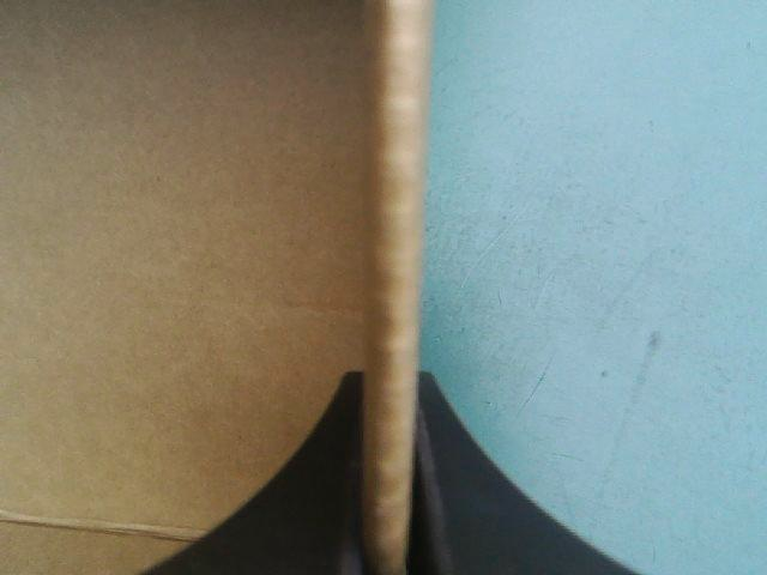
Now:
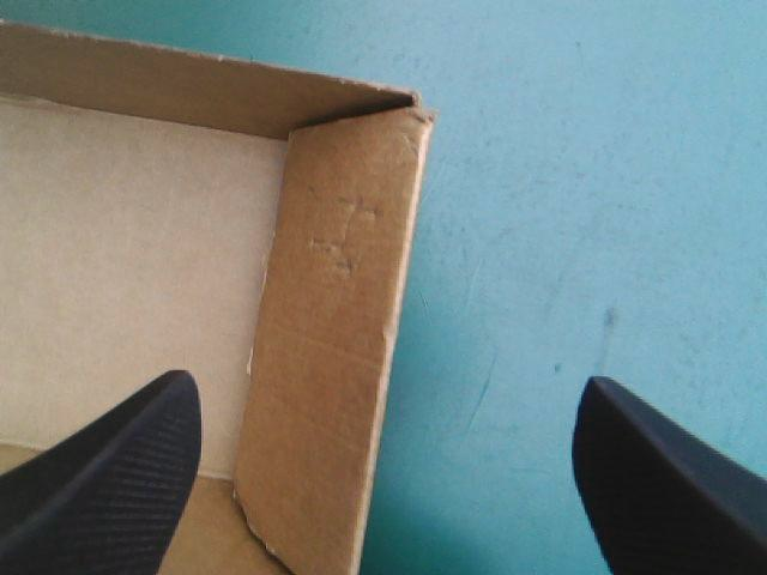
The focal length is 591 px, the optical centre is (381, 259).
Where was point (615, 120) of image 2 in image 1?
[675, 184]
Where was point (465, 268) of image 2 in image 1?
[537, 280]
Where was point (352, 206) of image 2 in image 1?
moved
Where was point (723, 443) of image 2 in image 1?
[745, 465]
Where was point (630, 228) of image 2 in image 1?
[680, 270]
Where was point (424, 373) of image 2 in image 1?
[492, 358]
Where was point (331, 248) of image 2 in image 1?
moved
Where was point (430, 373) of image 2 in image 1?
[497, 358]
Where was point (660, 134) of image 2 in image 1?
[713, 200]
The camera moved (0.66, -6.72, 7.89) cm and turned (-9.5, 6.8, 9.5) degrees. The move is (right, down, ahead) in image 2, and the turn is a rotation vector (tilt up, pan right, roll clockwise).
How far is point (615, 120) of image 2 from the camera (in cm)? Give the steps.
Same point in image 1: (675, 184)
Lens distortion: small
With the camera's turn undone = (675, 184) rotated by (9.5, -6.8, -9.5) degrees = (578, 46)
Shift in y = 46 - 120 = -74 px
Pixels from centre = 46 - 259 = -213 px
Depth = (focal length · move down - pixels from centre · move ahead) / shift = (591 · (-6.72) - (-213) · 7.89) / (-74) = (-3971.52 - (-1680.57)) / (-74) = -2290.95 / (-74) = 31.0 cm
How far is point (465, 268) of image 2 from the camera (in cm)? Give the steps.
Same point in image 1: (537, 280)
Lens distortion: small
With the camera's turn undone = (537, 280) rotated by (9.5, -6.8, -9.5) degrees = (459, 162)
Shift in y = 162 - 268 = -106 px
Pixels from centre = 162 - 259 = -97 px
Depth = (focal length · move down - pixels from centre · move ahead) / shift = (591 · (-6.72) - (-97) · 7.89) / (-106) = (-3971.52 - (-765.33)) / (-106) = -3206.19 / (-106) = 30.2 cm
